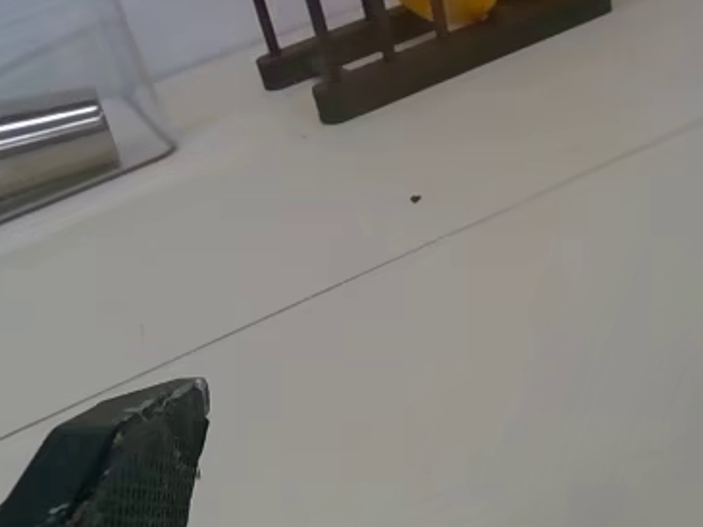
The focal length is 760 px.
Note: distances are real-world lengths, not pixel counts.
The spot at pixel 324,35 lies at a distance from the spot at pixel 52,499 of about 48 centimetres.
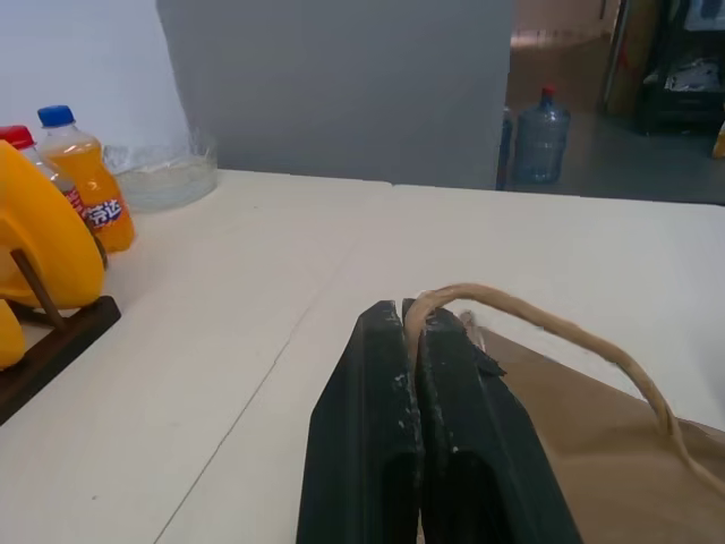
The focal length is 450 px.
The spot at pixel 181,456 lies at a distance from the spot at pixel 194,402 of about 4 centimetres.
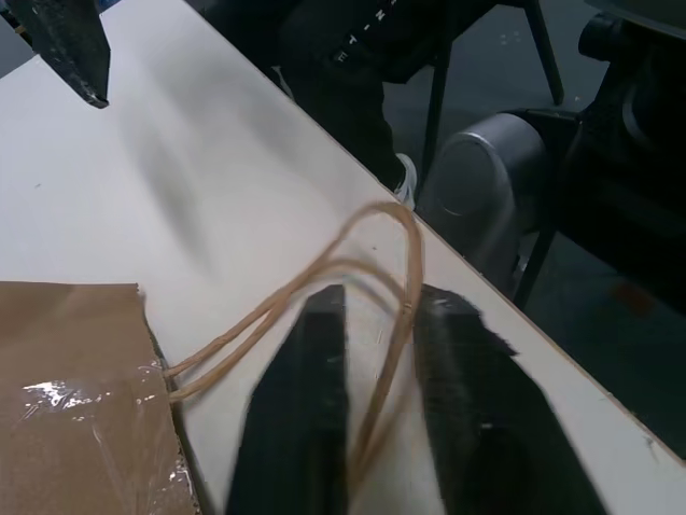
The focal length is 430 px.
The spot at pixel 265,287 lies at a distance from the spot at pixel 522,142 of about 25 centimetres.
